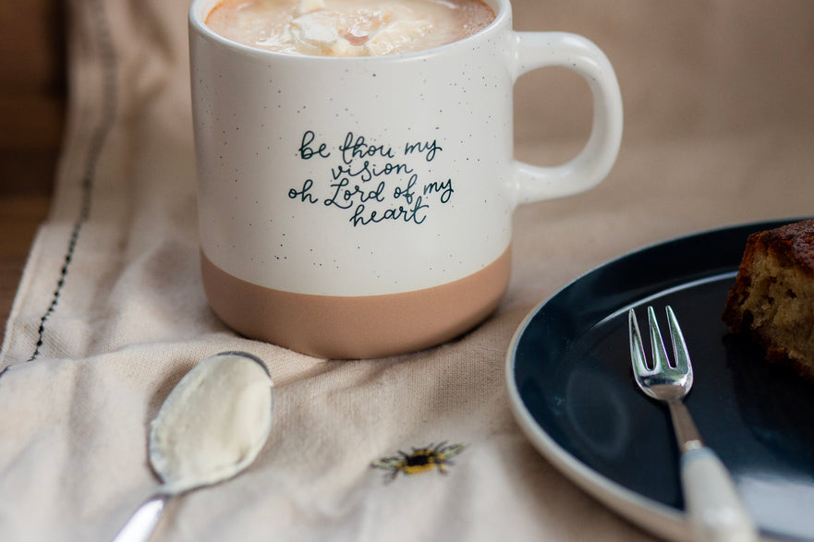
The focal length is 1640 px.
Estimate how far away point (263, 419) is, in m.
0.433
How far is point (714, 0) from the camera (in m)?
0.622
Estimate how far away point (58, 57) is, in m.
0.634
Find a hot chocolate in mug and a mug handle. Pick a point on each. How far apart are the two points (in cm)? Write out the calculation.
Hot chocolate in mug: pixel (372, 163), depth: about 44.0 cm
Mug handle: pixel (602, 115), depth: about 49.2 cm
Difference across the image: about 6.7 cm
Depth difference = 49.2 - 44.0 = 5.2 cm
Total distance = sqrt(difference across the image^2 + depth difference^2) = sqrt(6.7^2 + 5.2^2) = 8.5 cm
